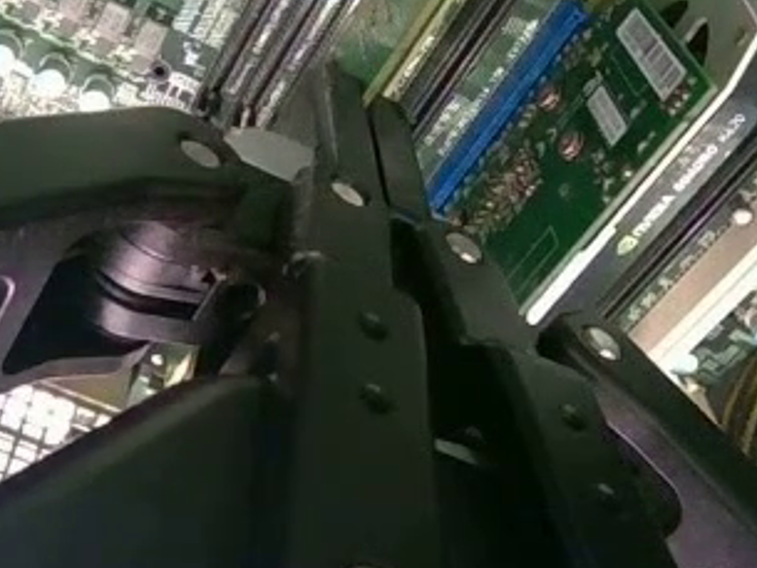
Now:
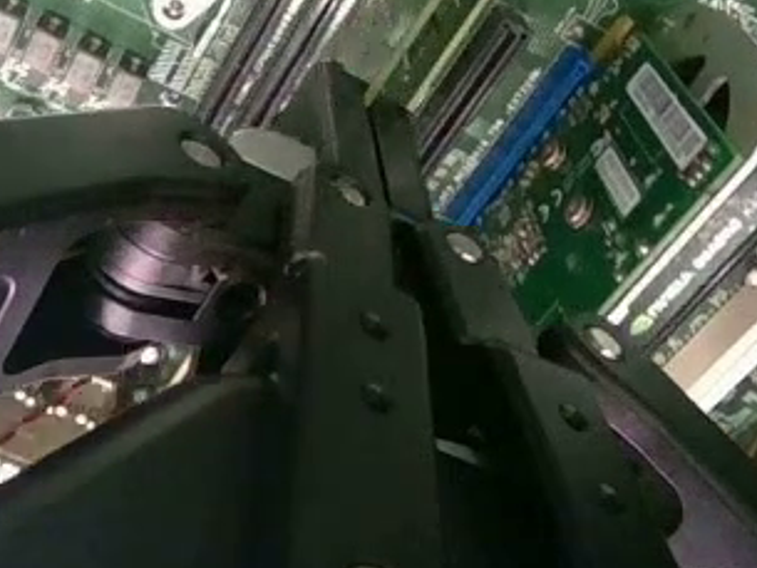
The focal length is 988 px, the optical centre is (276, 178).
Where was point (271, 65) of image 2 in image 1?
[287, 15]
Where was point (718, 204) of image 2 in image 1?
[696, 131]
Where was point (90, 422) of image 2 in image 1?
hidden
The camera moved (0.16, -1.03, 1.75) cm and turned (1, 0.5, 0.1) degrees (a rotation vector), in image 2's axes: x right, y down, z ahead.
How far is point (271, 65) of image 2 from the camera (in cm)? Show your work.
Match in image 1: (287, 15)
Lens distortion: small
Without the rotation = (287, 15) rotated by (-1, -0.5, -0.1) degrees = (278, 33)
Parallax in y = 33 − 65 = -32 px
Pixels from centre = 33 − 178 = -145 px
Depth = (focal length × move down − pixels from centre × move ahead) / parallax = (988 × (-1.03) − (-145) × 1.75) / (-32) = (-1017.64 − (-253.75)) / (-32) = -763.89 / (-32) = 23.9 cm
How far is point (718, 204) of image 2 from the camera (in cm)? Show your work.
Match in image 1: (696, 131)
Lens distortion: small
Without the rotation = (696, 131) rotated by (-1, -0.5, -0.1) degrees = (686, 148)
Parallax in y = 148 − 204 = -56 px
Pixels from centre = 148 − 178 = -30 px
Depth = (focal length × move down − pixels from centre × move ahead) / parallax = (988 × (-1.03) − (-30) × 1.75) / (-56) = (-1017.64 − (-52.5)) / (-56) = -965.14 / (-56) = 17.2 cm
